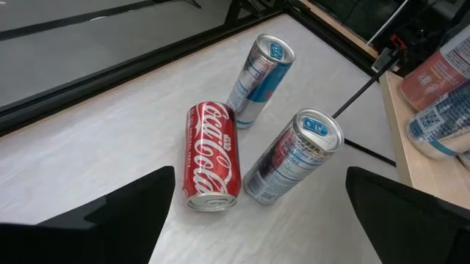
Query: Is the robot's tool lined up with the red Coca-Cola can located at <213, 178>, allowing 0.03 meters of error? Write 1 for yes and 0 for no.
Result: 0
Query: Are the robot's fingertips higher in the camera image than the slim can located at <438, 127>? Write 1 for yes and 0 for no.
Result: 0.
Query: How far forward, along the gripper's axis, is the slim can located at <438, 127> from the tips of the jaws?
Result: It's 10.7 centimeters.
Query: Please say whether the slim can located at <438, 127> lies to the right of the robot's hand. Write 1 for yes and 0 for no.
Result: 1
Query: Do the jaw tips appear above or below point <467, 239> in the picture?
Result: The jaw tips appear above point <467, 239> in the picture.
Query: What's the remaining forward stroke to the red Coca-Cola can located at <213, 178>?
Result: About 11.0 centimeters, forward only.
